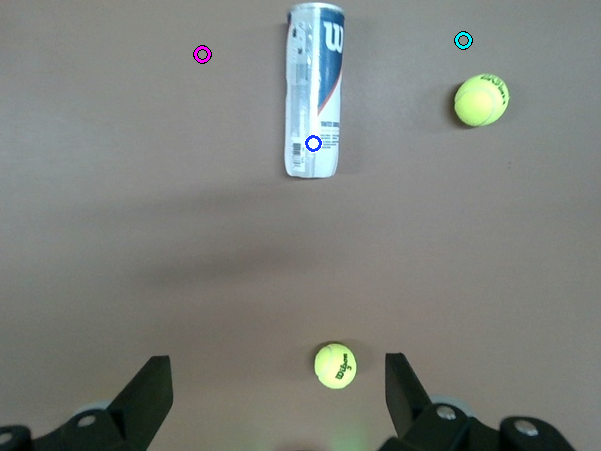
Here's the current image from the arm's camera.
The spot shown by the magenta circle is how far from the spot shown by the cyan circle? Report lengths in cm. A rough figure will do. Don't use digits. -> Thirty-seven centimetres.
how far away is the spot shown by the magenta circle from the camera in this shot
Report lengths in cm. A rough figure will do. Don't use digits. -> Fifty-one centimetres.
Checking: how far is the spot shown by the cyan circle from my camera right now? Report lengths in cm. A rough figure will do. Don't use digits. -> Fifty centimetres.
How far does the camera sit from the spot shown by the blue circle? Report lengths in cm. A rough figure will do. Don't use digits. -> Forty-eight centimetres.
